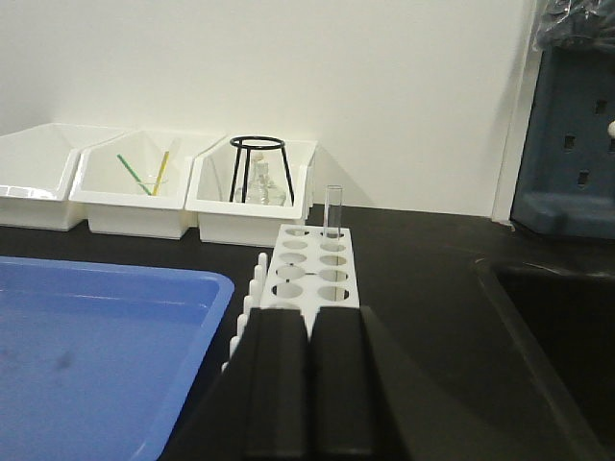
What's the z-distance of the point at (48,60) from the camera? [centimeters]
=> 81.0 cm
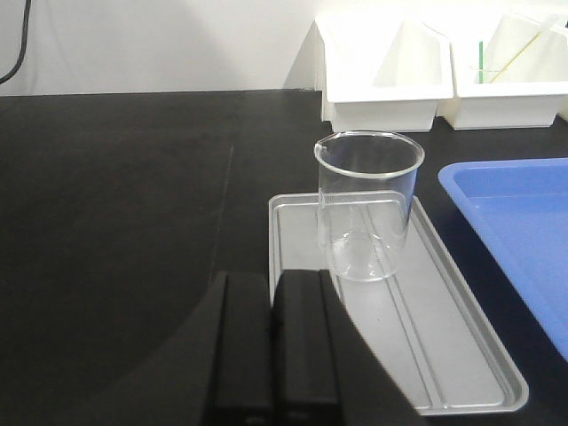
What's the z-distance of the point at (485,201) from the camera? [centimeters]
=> 43.2 cm
